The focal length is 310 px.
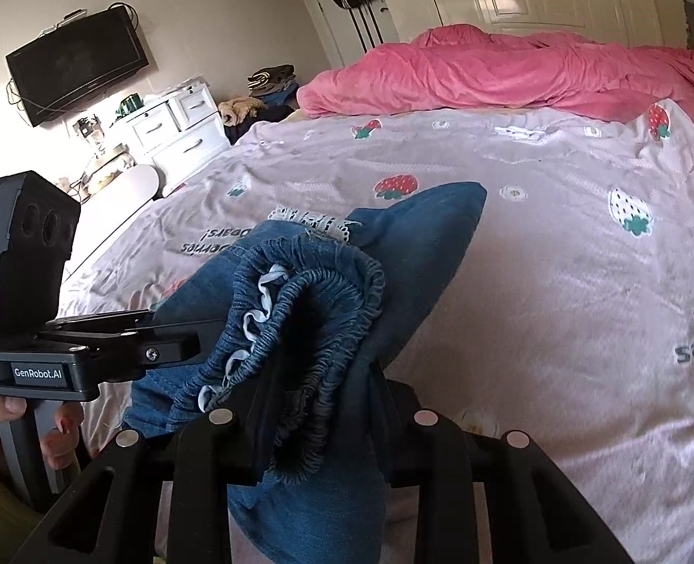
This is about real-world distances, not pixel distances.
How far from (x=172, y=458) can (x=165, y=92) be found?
1.725 meters

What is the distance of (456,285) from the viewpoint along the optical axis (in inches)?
9.76

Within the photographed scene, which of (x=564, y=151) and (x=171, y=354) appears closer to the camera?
(x=171, y=354)

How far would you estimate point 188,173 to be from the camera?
1.357 m

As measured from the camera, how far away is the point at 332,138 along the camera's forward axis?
0.583m

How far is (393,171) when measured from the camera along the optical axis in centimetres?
42.3

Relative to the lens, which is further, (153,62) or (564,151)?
(153,62)

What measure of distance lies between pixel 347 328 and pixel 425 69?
0.742m

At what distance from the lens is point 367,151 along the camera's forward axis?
49.5 centimetres

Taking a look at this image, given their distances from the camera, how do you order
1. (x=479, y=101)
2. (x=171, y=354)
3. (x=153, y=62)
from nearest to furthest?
(x=171, y=354) → (x=479, y=101) → (x=153, y=62)

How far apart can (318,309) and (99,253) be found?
1.344 meters

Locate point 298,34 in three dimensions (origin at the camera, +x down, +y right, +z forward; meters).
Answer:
(-2.423, -0.422, 2.316)

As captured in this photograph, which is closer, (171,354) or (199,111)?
(171,354)

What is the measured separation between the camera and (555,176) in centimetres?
31.1

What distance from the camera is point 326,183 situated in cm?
44.2

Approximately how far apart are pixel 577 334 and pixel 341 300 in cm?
18.4

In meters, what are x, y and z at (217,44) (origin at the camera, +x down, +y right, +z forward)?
(-1.714, -0.888, 1.613)

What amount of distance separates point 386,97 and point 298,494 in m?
0.799

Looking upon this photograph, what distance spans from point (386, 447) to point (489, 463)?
28mm

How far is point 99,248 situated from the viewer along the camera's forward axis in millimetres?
990

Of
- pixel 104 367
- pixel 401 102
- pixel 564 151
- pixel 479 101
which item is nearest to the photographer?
pixel 104 367

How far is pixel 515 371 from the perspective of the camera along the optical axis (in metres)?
0.177

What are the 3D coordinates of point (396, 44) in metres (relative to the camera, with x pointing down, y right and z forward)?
(-0.611, 0.141, 0.627)
